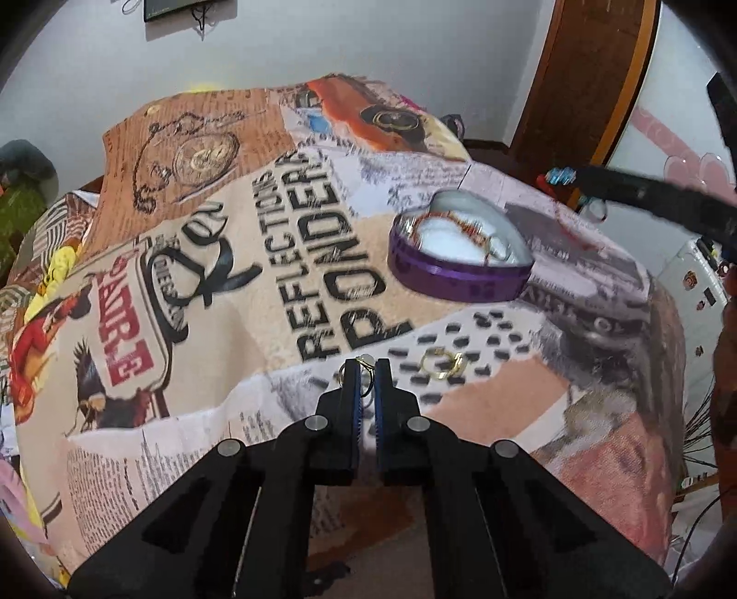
**Question:** Quick one: depth of the spot at (468, 62) (centimetres)?
**Answer:** Roughly 117.9 centimetres

**Question:** For this image, is the spot at (156, 175) less than 85 centimetres away from the camera?
**Answer:** Yes

**Question:** What's the depth of the spot at (554, 167) in this frame (centimetres)?
**Answer:** Roughly 146.2 centimetres

**Question:** Give me the difference in range between the spot at (288, 304) and the spot at (454, 443), the first being farther. Give it in centimetres.
**Answer:** Roughly 9.5 centimetres

**Question:** Guess how far the spot at (509, 74) is from the lens. Give it in centimetres.
**Answer:** Roughly 129.3 centimetres

**Question:** How much distance separates the camera from the spot at (188, 88) (centimetres)?
**Answer:** Roughly 79.1 centimetres

**Question:** What distance separates the spot at (509, 74) from the spot at (156, 175) (centimetres)?
**Answer:** Roughly 207.6 centimetres

**Question:** What distance is there between the spot at (468, 62) and the spot at (288, 304) (centimetres)?
**Answer:** Roughly 185.2 centimetres

